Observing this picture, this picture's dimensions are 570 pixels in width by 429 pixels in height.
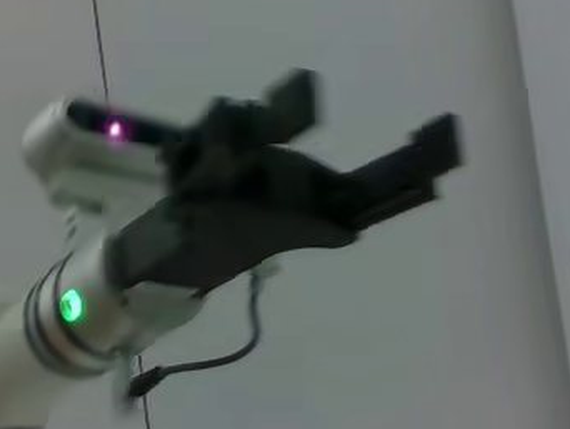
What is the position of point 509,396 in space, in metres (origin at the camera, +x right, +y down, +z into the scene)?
(0.203, 0.166, 0.927)

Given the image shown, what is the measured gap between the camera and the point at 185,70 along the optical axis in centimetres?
86.9

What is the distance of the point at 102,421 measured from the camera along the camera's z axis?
0.83 m

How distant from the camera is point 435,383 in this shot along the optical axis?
91.0 cm

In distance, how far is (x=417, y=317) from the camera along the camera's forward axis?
912 millimetres

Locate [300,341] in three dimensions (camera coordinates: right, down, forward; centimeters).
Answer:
(1.4, 11.1, 88.0)

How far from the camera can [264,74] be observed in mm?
889

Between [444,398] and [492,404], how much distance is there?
0.05 metres

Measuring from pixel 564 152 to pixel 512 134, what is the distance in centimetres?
5.4

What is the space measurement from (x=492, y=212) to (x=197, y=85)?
295mm

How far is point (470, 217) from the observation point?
936 mm

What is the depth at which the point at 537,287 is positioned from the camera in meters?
0.95

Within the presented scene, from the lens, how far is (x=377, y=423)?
891 millimetres

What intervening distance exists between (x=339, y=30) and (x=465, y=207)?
0.20m

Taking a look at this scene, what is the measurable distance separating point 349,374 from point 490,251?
17.6 cm

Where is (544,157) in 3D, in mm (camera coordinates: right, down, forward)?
(236, -51, 949)

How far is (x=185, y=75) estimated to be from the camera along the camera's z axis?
0.87 m
